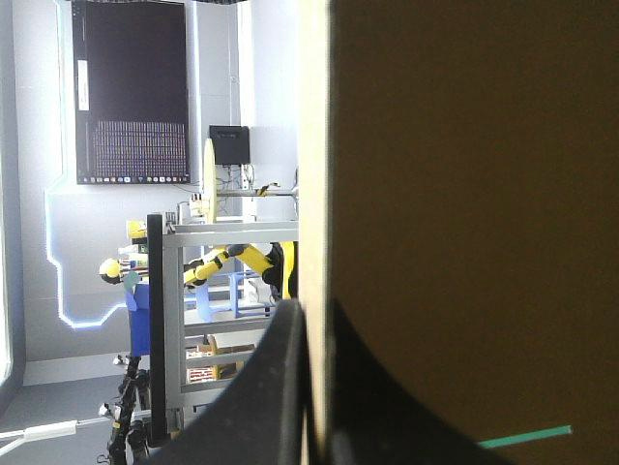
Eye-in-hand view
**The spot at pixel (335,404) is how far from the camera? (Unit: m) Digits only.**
0.07

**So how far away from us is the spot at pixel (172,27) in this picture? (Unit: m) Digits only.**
4.52

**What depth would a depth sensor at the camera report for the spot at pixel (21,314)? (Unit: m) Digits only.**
4.36

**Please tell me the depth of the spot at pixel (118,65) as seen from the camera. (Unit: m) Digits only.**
4.41

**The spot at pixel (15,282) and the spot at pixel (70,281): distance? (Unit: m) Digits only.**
0.43

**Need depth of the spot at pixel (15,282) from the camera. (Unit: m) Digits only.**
4.26

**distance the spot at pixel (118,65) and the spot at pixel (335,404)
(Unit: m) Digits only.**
4.85

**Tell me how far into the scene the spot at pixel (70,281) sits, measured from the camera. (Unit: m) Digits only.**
4.47

